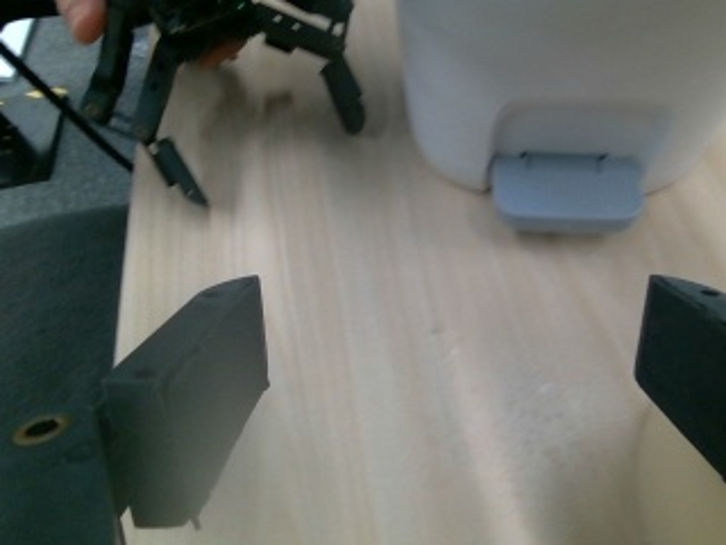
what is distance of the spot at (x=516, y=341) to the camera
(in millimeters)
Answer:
Approx. 218 mm.
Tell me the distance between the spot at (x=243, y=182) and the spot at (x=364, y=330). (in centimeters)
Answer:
Approx. 11.8 cm.
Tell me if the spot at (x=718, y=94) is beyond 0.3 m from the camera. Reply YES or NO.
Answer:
NO.
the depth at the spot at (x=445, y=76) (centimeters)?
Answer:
Approx. 20.6 cm.
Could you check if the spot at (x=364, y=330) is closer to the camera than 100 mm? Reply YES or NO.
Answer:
NO.
